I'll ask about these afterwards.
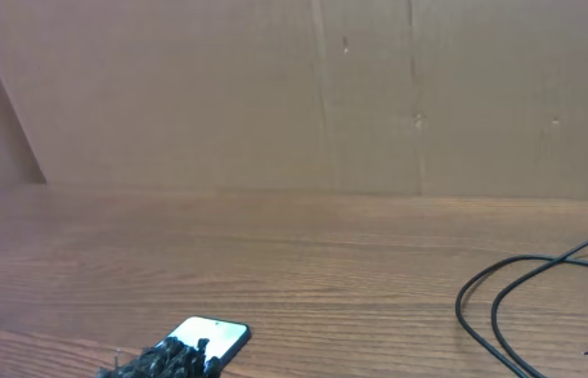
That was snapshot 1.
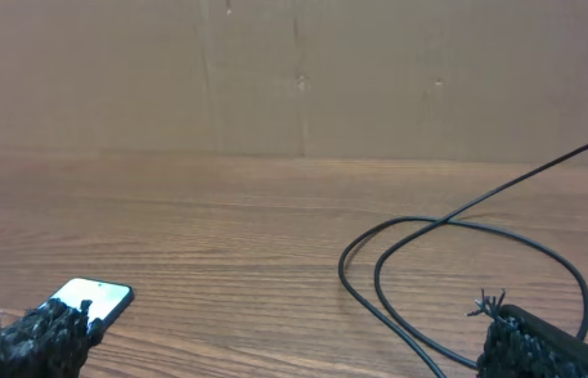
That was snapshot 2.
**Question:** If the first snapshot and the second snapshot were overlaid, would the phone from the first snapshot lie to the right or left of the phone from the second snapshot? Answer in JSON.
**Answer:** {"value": "right"}

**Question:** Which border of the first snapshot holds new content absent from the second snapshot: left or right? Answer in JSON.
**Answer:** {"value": "left"}

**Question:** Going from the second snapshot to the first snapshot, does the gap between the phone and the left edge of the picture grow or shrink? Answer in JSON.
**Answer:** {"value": "grow"}

